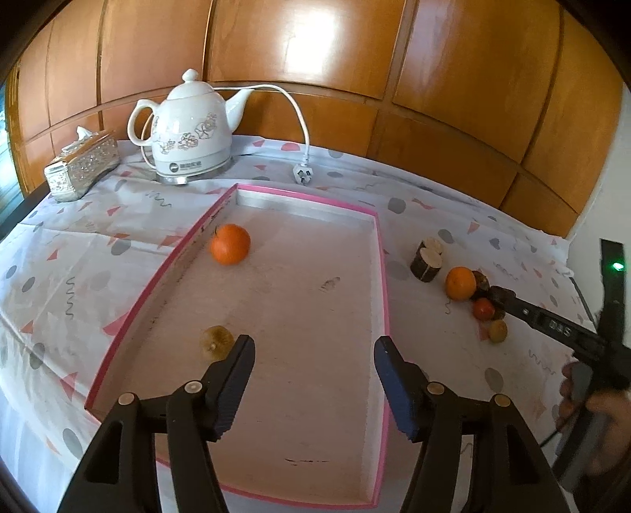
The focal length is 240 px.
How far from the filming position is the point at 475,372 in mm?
186

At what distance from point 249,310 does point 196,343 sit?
0.052 meters

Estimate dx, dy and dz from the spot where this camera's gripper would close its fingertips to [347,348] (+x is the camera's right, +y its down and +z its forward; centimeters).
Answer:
(2.7, 2.4, 5.4)

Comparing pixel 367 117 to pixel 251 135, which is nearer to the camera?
pixel 367 117

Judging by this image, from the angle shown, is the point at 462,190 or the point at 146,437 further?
the point at 462,190

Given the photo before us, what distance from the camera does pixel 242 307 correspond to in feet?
0.641

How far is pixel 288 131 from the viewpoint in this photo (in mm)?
441

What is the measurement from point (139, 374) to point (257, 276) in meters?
0.138

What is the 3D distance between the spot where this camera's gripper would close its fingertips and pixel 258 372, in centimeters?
6.0

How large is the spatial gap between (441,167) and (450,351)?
433 millimetres

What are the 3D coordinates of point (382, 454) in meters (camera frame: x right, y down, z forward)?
(0.039, 0.102, 0.106)

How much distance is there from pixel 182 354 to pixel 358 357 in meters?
0.136

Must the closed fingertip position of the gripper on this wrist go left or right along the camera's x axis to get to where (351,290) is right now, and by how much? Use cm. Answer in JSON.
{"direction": "right", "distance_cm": 3.7}

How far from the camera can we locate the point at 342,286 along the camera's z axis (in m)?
0.230

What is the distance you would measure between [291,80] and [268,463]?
55.5cm

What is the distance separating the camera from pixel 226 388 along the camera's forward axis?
0.245ft

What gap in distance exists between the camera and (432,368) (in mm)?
184

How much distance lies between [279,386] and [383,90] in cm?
50.5

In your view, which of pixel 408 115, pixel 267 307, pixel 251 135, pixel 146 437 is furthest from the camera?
pixel 251 135

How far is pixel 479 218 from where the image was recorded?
43.5cm

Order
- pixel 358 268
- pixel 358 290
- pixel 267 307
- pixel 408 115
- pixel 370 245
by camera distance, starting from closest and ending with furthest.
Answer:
1. pixel 267 307
2. pixel 358 290
3. pixel 358 268
4. pixel 370 245
5. pixel 408 115

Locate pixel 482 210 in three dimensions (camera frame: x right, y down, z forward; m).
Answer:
(0.411, -0.153, 0.469)

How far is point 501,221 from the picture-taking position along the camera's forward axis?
463 millimetres

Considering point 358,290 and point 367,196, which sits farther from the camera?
point 367,196

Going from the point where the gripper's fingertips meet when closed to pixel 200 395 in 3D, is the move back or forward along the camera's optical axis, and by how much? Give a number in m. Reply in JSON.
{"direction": "back", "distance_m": 0.063}

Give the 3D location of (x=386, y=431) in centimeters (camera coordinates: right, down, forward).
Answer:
(4.3, 9.2, 11.6)

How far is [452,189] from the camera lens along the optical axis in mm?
467
